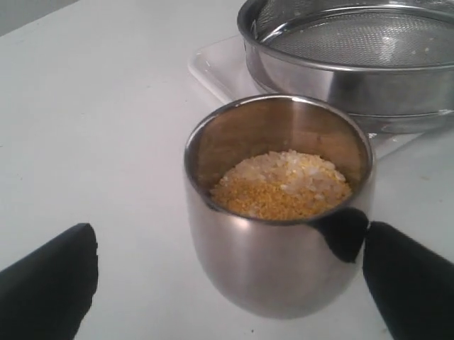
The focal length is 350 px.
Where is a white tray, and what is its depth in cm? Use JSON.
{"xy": [216, 65], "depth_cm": 32.0}
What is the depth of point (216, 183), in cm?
16.1
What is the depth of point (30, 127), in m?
0.28
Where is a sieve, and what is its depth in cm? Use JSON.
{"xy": [374, 58], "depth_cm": 29.7}
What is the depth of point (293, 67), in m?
0.21
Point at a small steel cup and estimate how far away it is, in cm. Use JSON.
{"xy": [281, 269], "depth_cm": 11.5}
